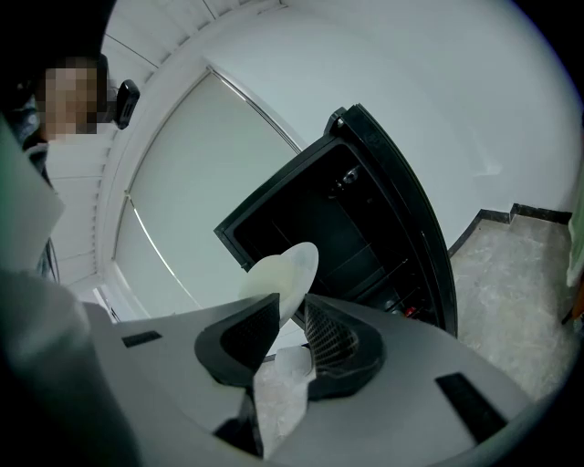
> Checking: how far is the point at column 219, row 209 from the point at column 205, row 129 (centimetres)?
65.6 cm.
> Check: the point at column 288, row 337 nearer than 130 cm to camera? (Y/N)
Y.
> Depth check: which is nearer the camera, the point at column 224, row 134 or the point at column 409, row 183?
The point at column 409, row 183.
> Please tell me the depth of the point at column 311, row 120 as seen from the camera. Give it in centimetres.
57.4 cm.
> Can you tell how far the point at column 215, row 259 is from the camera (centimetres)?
101.6 cm.
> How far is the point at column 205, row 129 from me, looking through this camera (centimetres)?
83.0 cm.
